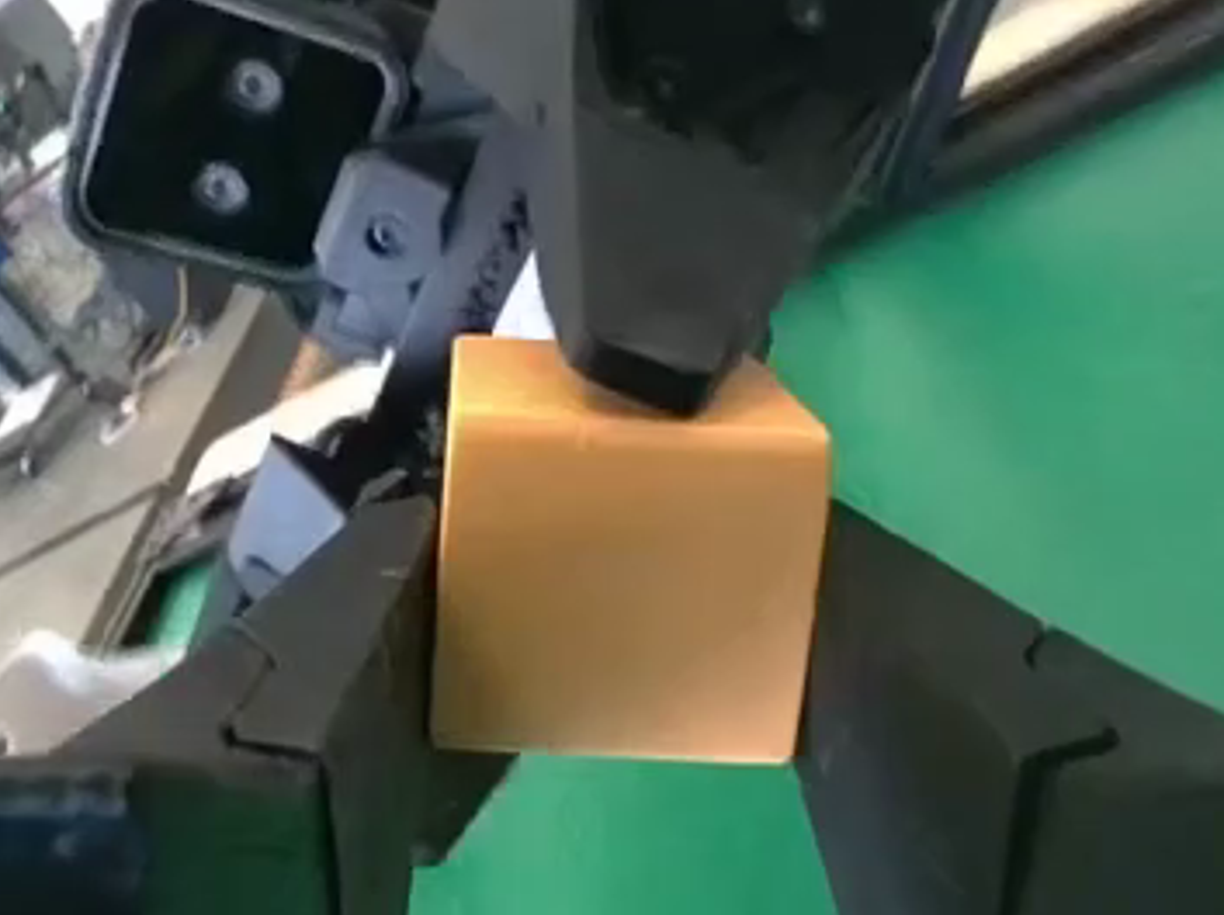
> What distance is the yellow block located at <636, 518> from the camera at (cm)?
Approx. 9.1 cm.
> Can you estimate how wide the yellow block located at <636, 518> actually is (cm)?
Approx. 3.0 cm.
